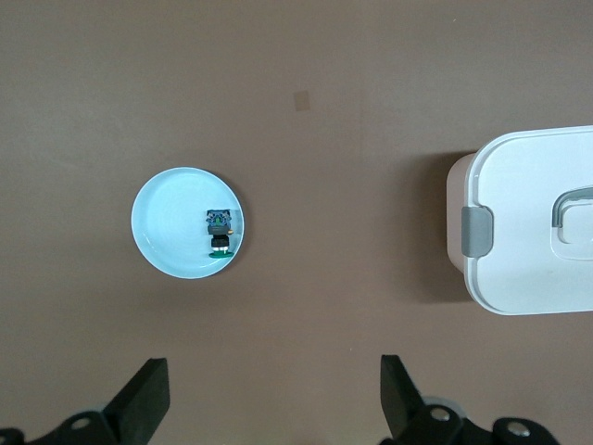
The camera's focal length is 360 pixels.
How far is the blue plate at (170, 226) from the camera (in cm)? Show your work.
Real size ~ 18.5 cm
Edge pixels: (187, 167), (187, 278)
Size in pixels = 278 - 167 = 111 px
Distance = focal length * real size / size in pixels = 360 * 18.5 / 111 = 60.0 cm
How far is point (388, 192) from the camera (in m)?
0.595
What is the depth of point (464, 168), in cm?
47.2
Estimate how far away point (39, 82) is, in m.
0.567
